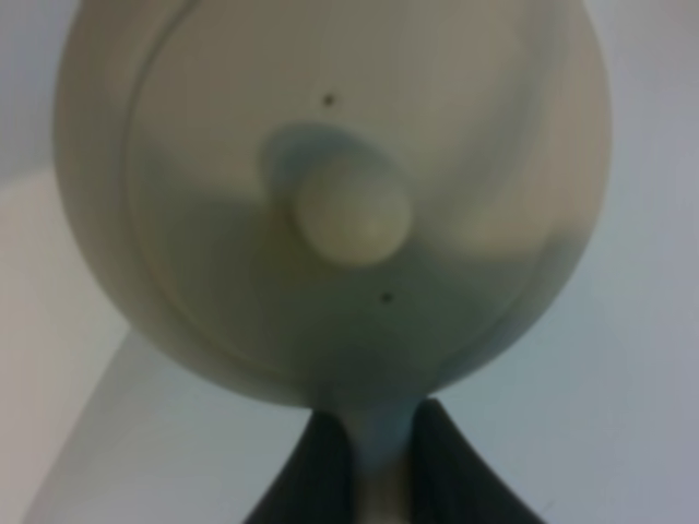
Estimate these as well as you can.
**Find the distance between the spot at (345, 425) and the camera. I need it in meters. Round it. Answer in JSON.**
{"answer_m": 0.11}

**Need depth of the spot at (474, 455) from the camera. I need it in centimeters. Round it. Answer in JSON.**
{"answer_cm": 9}

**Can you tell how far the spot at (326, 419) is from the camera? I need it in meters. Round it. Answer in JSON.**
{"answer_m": 0.11}

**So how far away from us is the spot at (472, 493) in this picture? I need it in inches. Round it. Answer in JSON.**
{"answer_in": 3}

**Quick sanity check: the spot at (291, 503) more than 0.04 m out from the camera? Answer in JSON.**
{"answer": true}

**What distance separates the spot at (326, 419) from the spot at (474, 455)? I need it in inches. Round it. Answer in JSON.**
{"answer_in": 1}

